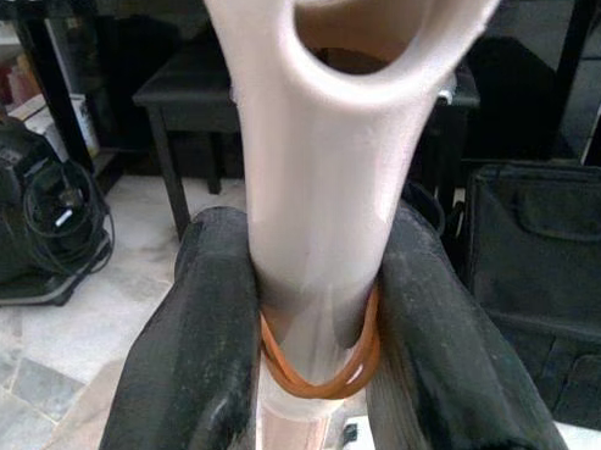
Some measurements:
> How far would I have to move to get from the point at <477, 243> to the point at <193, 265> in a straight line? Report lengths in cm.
Approx. 90 centimeters.
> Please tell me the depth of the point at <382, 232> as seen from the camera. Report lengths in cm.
Approx. 7 centimeters.
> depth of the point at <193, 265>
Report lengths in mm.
Approx. 72 millimeters.
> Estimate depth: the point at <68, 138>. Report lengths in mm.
Approx. 1271 millimeters.
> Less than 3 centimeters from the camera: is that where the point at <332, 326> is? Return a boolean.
False
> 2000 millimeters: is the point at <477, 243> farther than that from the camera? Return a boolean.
False
